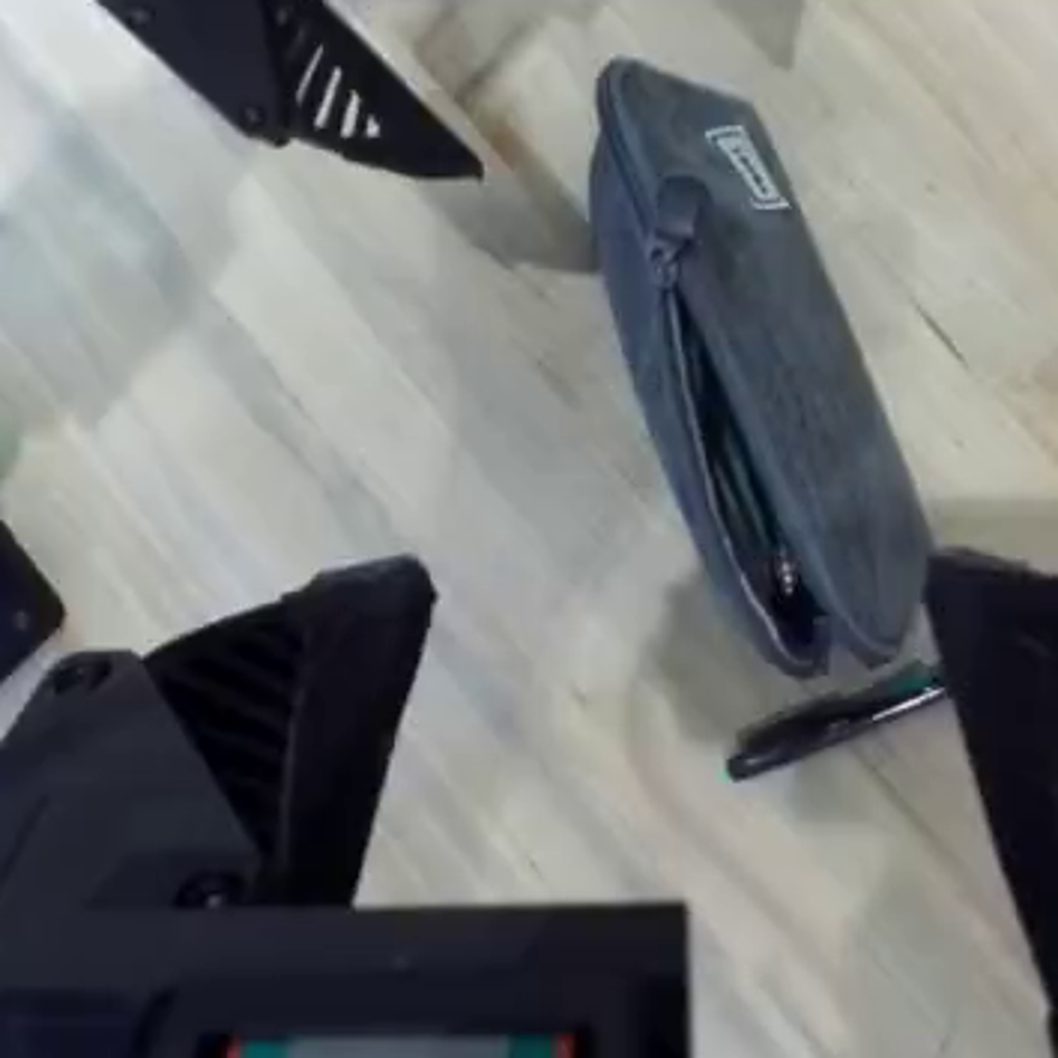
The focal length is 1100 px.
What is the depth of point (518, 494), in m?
0.467
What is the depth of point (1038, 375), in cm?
42.9
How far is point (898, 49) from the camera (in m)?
0.436
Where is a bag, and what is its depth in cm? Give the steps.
Location: (781, 455)
Opposite edges: (619, 60), (864, 660)
Span in the image = sqrt((864 - 619)**2 + (660 - 60)**2) = 648 px
Real span ~ 22.7 cm
Distance = focal length * real span / span in the image = 1100 * 22.7 / 648 = 38.5 cm
